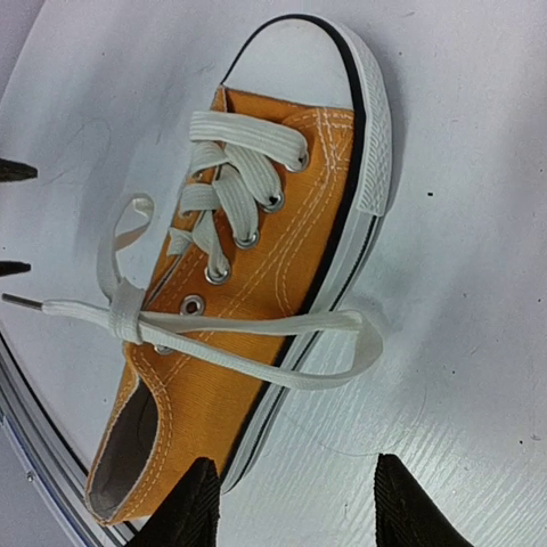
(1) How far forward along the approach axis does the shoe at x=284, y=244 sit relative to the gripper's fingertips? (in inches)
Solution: ~2.8 in.
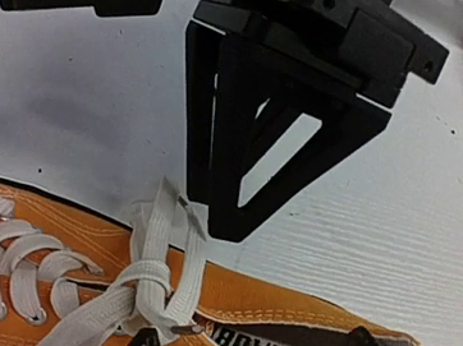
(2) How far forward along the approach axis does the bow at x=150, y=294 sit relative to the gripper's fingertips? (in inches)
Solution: ~1.2 in.
